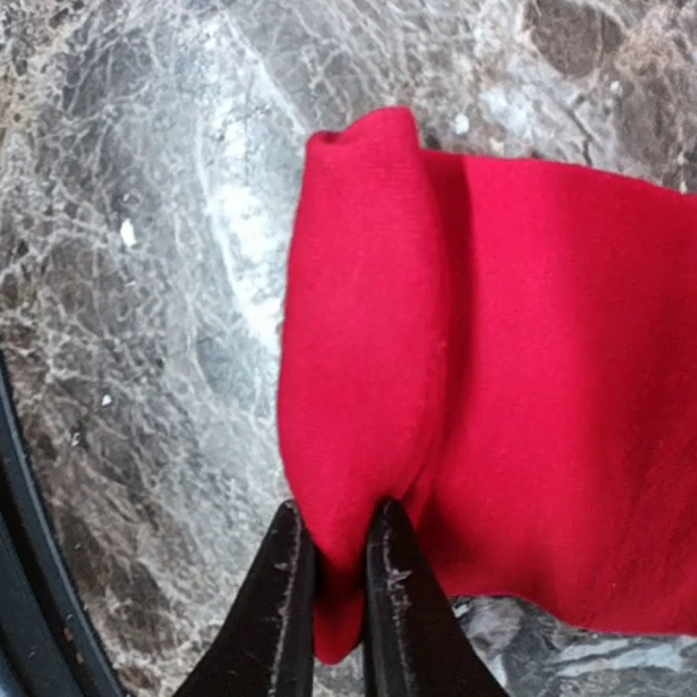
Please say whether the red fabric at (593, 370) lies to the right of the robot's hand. Yes
